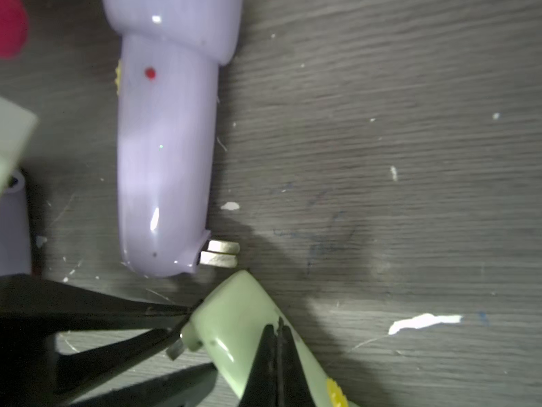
Which is the more distant of the spot at (51, 187) and the spot at (494, 13)?
[A] the spot at (494, 13) [B] the spot at (51, 187)
B
Distance of the spot at (287, 129) from camera < 6 inches?
[A] No [B] Yes
B
What's the range from the camera to the spot at (320, 231)?
[A] 8.4 inches [B] 4.4 inches
B
What's the depth to the spot at (287, 289)?
[A] 2.6 inches [B] 16.2 inches [C] 4.8 inches [D] 8.9 inches
C
Would you say the spot at (450, 219) sits under 9 inches away from the camera?
[A] No [B] Yes
B
Straight-line distance, the spot at (450, 219) to the spot at (320, 231)?
[A] 1.2 inches [B] 4.1 inches [C] 7.3 inches [D] 2.2 inches
D
Checking: how far is the spot at (412, 352) from my camera right now?
[A] 1.2 inches [B] 4.4 inches [C] 0.6 inches [D] 2.3 inches
B
